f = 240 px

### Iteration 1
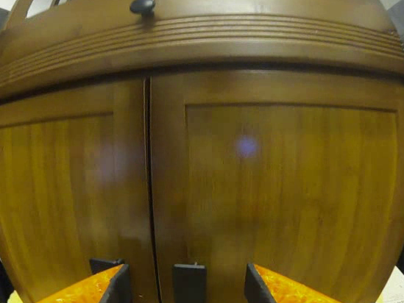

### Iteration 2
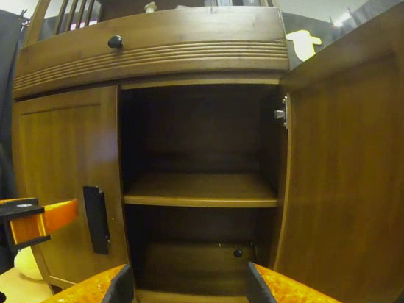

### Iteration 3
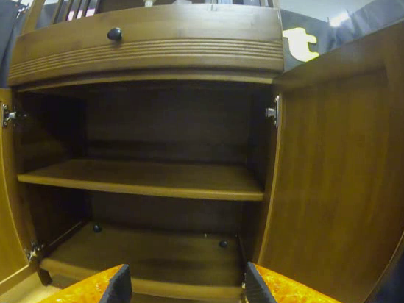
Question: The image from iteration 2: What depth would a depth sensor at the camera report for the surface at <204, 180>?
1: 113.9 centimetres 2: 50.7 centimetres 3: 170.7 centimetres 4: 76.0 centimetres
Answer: 2

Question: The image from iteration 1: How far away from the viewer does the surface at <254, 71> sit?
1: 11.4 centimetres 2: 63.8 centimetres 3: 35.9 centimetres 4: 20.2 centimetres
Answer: 4

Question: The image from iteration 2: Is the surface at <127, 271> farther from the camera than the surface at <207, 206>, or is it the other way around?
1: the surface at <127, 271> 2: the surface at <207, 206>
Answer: 2

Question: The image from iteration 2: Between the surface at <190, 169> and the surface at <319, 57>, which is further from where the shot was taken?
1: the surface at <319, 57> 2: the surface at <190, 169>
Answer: 2

